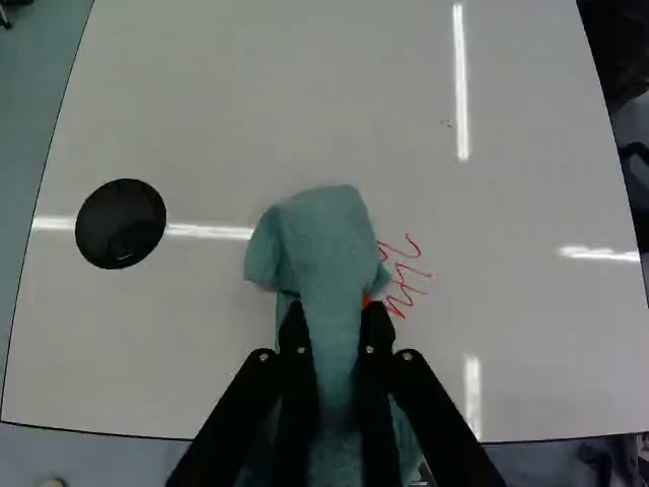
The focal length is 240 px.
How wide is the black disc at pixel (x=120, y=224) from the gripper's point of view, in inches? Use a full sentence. To fit around the black disc at pixel (x=120, y=224), the fingers should spread 3.2 in.
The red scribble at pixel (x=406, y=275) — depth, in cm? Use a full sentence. The red scribble at pixel (x=406, y=275) is at a depth of 20.9 cm.
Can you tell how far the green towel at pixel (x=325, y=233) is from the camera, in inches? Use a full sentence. Relative to the camera, the green towel at pixel (x=325, y=233) sits at a depth of 6.8 in.
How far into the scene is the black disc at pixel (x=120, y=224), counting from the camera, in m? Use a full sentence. The black disc at pixel (x=120, y=224) lies at roughly 0.208 m from the camera.
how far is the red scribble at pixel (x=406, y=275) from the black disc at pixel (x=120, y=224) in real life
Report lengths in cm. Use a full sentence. The vector from the black disc at pixel (x=120, y=224) to the red scribble at pixel (x=406, y=275) has a length of 25.1 cm.
